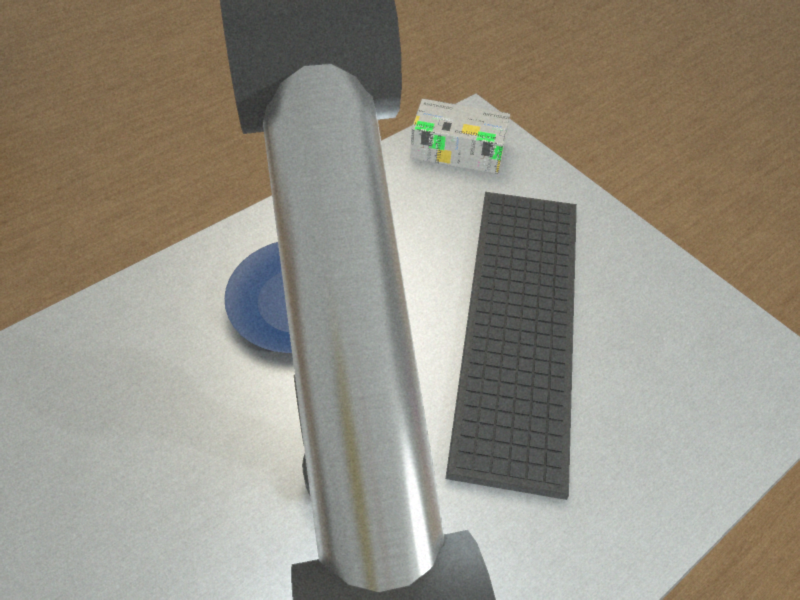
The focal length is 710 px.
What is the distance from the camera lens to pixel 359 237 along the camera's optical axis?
27.4 cm

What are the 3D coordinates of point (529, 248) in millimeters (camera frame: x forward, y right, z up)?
(941, 172, 68)

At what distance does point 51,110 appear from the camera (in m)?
2.269

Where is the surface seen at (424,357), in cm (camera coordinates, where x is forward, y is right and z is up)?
(85.4, 3.0, -6.9)

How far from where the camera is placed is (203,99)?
232.3 centimetres

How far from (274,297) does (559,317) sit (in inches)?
14.07

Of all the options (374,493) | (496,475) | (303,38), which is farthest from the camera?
(496,475)

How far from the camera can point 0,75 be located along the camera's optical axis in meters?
2.370

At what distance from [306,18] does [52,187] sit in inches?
80.34

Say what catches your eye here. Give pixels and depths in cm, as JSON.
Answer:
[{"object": "keyboard", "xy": [518, 350], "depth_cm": 84.7}]

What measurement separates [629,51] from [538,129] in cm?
58.4

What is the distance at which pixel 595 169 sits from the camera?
217.2 centimetres

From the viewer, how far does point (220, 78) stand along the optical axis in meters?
2.392

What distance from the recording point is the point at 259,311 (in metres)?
0.883

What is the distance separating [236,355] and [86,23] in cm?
222.8

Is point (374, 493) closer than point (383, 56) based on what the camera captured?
Yes

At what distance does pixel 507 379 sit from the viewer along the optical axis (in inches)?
32.25

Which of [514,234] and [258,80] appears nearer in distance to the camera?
[258,80]
